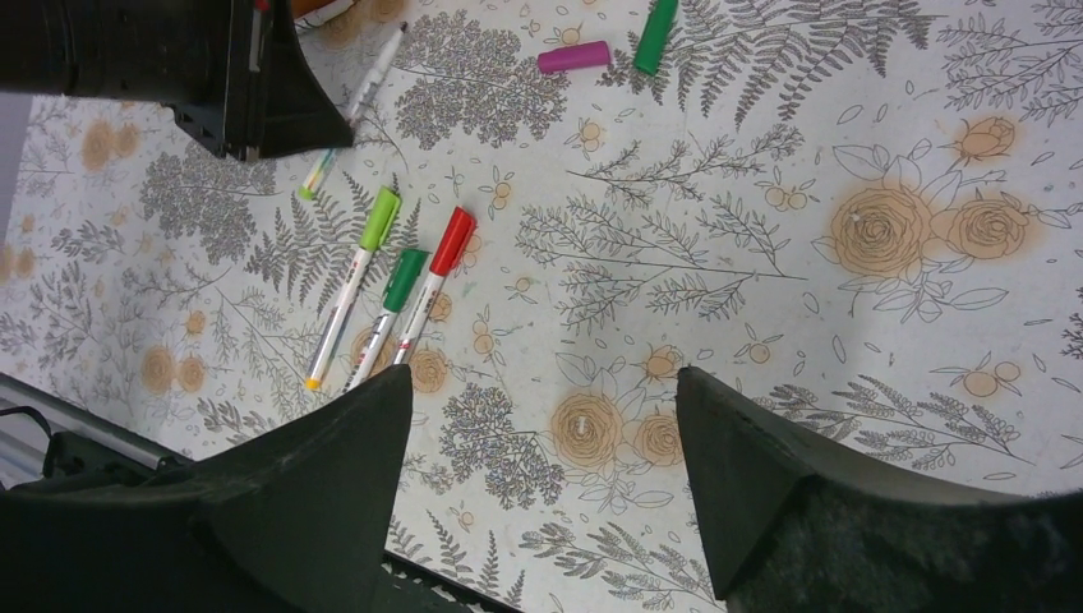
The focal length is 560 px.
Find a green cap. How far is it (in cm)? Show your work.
Location: (385, 210)
Endpoints: (368, 250), (392, 191)
Span in the image = sqrt((392 - 368)^2 + (250 - 191)^2) = 64 px
Actual span: about 4.1 cm
Depth = focal length * actual span / span in the image = 560 * 4.1 / 64 = 35.9 cm
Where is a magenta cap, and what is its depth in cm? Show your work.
Location: (580, 56)
Endpoints: (538, 62), (608, 52)
Span in the image = sqrt((608 - 538)^2 + (62 - 52)^2) = 71 px
Actual span: about 4.1 cm
Depth = focal length * actual span / span in the image = 560 * 4.1 / 71 = 32.3 cm
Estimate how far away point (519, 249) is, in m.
0.32
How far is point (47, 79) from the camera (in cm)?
22.1
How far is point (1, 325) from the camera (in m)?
0.53
